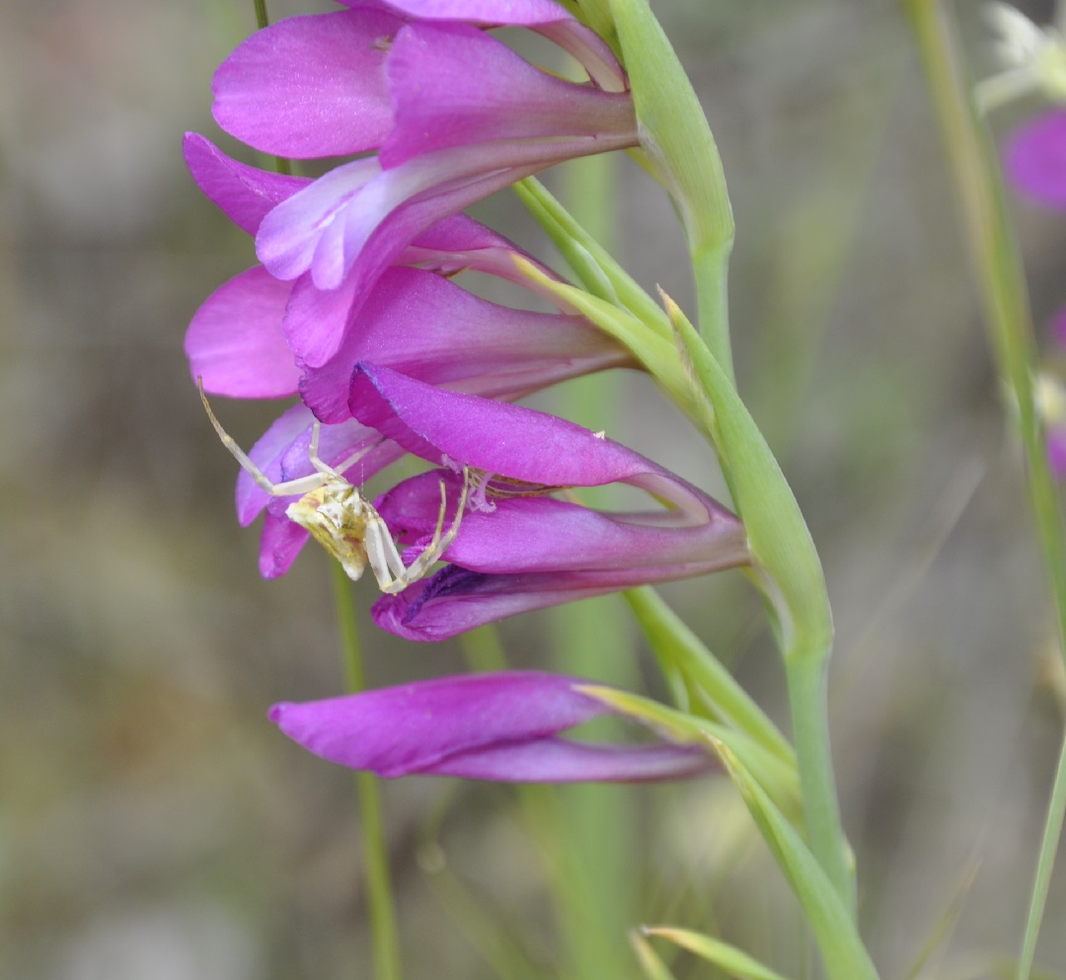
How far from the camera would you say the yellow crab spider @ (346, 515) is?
13.5 cm
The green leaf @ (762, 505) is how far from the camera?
12.3 cm
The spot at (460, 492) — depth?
12.3 cm
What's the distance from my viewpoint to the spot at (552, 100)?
12.0 cm
